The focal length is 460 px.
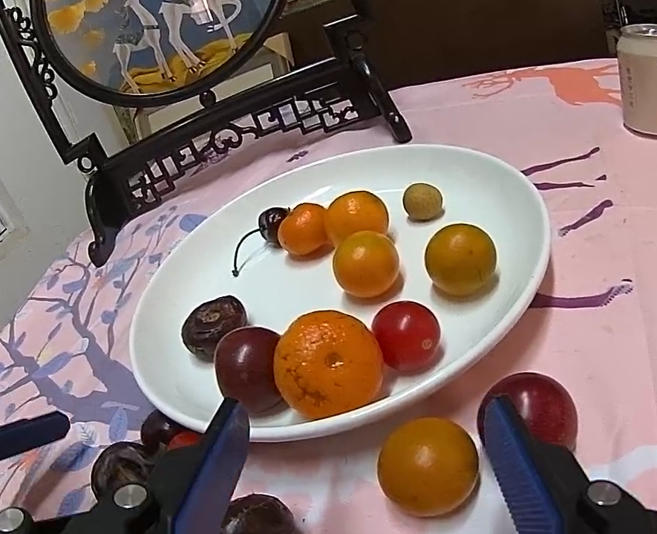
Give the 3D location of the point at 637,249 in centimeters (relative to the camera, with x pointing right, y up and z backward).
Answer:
(16.7, 1.2, -20.8)

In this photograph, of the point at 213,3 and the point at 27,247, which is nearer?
the point at 213,3

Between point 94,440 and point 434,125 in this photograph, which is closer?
point 94,440

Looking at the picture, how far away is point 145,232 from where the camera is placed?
49.3 centimetres

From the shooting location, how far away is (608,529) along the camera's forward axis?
0.192 ft

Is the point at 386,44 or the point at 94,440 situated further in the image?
the point at 386,44

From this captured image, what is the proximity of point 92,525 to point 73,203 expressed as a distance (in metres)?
1.503

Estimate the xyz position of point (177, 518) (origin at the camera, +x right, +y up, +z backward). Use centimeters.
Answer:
(-2.9, -4.6, -7.3)

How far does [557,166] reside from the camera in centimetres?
30.3

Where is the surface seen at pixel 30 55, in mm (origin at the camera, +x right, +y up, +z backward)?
(-373, 262, -430)

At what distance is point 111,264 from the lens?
467mm

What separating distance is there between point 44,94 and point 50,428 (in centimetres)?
42.4

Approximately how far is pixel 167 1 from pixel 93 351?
1.195ft

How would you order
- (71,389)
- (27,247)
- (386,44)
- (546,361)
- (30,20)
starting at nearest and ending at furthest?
(546,361) < (71,389) < (30,20) < (386,44) < (27,247)

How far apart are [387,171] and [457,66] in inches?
33.84

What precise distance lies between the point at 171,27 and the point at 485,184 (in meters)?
0.380

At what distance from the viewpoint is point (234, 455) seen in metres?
0.109

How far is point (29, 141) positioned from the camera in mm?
1158

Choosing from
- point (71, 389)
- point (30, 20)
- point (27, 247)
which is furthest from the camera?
point (27, 247)

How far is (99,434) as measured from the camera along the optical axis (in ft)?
0.817

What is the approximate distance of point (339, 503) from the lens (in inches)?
6.57

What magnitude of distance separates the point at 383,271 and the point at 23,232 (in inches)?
53.19

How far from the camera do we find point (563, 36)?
87.3 centimetres
